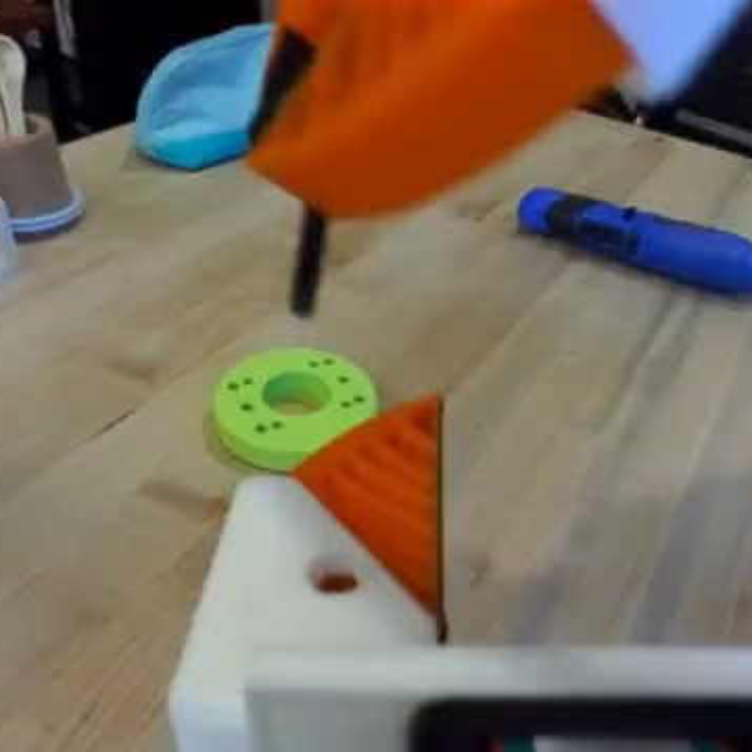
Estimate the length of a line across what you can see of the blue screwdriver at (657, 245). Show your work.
Actual size ≈ 4.1 cm
Edge pixels: (651, 271), (664, 218)
Apparent size = √((664 - 651)² + (271 - 218)²) = 55 px
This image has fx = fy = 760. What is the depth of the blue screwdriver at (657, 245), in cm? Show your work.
Depth = focal length × actual size / apparent size = 760 × 4.1 / 55 = 56.7 cm
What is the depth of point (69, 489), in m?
0.368
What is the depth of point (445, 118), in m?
0.099
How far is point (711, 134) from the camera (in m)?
1.690
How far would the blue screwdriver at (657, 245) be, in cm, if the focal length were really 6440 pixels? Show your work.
Depth = focal length × actual size / apparent size = 6440 × 4.1 / 55 = 480.1 cm
